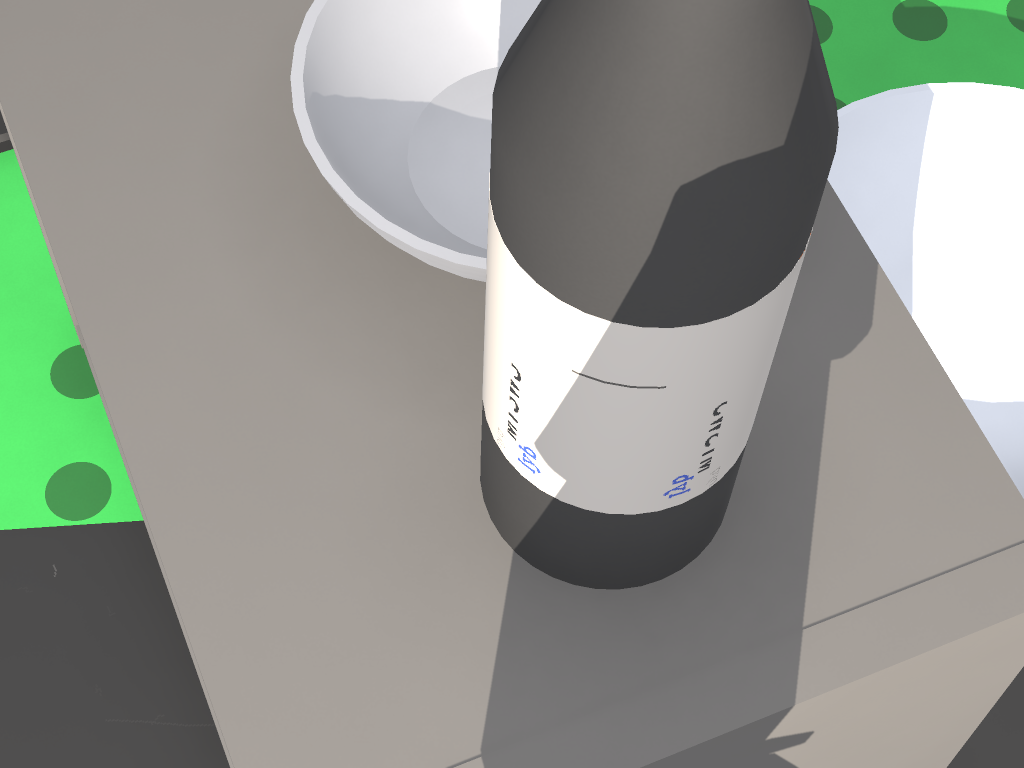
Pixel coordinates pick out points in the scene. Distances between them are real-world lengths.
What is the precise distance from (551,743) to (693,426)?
88mm

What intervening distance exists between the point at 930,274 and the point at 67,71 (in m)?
0.343

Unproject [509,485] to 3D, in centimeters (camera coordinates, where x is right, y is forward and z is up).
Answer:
(-0.1, 39.7, -2.2)

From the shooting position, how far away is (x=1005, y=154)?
27.18 inches

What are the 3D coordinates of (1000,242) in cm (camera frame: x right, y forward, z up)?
(18.7, 69.1, 5.4)

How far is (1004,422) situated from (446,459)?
0.293 metres

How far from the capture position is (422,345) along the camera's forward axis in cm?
44.8

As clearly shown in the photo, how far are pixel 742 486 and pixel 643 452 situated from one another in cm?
8.0

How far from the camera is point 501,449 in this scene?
0.388 metres

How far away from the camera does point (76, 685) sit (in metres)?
0.597

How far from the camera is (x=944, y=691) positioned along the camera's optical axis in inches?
17.76

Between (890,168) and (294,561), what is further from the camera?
(890,168)

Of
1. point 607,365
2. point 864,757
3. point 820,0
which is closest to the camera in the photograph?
point 607,365

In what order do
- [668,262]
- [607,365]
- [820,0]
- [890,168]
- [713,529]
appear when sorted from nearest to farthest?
[668,262], [607,365], [713,529], [890,168], [820,0]

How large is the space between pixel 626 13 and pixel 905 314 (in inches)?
8.10

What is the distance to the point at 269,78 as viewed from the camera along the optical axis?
0.488 m

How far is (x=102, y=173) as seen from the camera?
18.55 inches

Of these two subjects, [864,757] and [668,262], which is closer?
[668,262]

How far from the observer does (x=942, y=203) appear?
69.4cm

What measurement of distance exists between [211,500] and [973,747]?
0.295 metres

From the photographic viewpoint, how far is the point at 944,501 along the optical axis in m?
0.431

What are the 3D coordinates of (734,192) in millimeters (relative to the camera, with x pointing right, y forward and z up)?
(36, 291, 31)

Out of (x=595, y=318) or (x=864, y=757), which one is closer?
(x=595, y=318)
